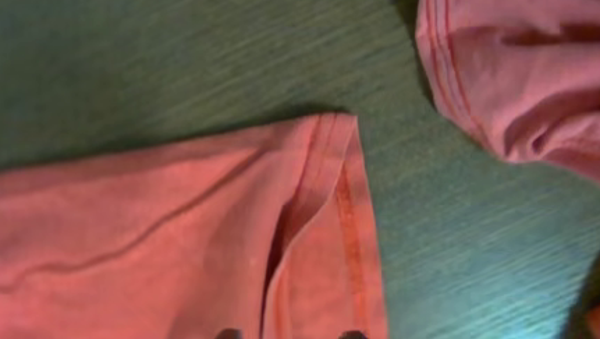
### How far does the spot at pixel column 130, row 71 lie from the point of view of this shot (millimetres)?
188 mm

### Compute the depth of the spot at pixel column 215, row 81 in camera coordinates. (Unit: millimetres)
188 mm

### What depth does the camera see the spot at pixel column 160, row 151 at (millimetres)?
188 mm

